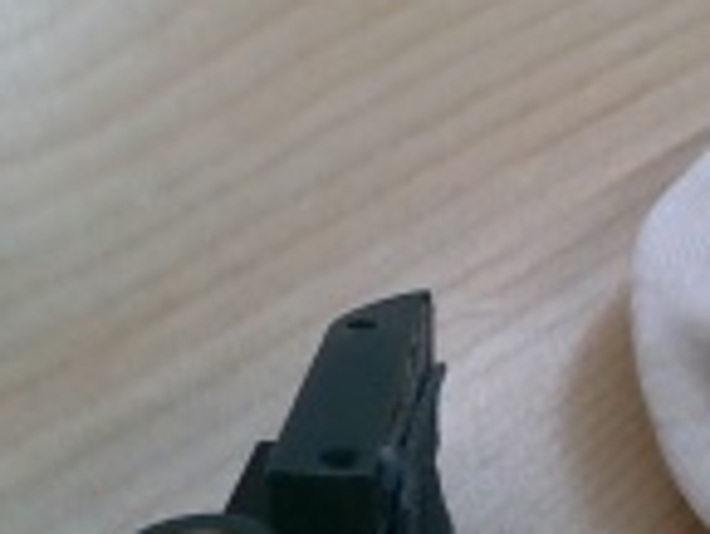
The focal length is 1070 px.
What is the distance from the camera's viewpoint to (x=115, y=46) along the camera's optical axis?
15.7 centimetres

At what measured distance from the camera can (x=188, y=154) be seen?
14.7cm

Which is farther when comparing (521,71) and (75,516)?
(521,71)

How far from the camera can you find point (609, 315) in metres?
0.137

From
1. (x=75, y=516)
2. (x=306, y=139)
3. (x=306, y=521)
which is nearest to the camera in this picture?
(x=306, y=521)

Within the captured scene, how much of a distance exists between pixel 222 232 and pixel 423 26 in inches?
1.97

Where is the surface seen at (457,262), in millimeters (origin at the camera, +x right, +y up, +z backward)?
(14, 1, -140)

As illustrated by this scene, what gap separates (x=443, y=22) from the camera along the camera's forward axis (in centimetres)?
16.7

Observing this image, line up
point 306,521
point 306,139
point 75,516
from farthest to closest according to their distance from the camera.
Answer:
1. point 306,139
2. point 75,516
3. point 306,521

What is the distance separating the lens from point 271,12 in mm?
165

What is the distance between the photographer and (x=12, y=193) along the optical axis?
140mm

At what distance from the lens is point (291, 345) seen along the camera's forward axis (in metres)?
0.130

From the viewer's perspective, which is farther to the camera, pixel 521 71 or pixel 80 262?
pixel 521 71

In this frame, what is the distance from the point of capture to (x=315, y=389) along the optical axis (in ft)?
0.281

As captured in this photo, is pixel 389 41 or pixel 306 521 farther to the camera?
pixel 389 41

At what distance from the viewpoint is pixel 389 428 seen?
79 millimetres

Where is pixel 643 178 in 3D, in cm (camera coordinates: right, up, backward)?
(4.2, 1.3, -15.2)

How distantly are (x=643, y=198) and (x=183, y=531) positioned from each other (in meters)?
0.097

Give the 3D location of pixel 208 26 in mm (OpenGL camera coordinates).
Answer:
(-20, 34, -161)

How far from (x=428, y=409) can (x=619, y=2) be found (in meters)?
0.105

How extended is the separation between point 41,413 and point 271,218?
1.50 inches

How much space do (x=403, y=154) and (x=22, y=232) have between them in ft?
0.165

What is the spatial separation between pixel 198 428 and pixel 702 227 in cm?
6.8
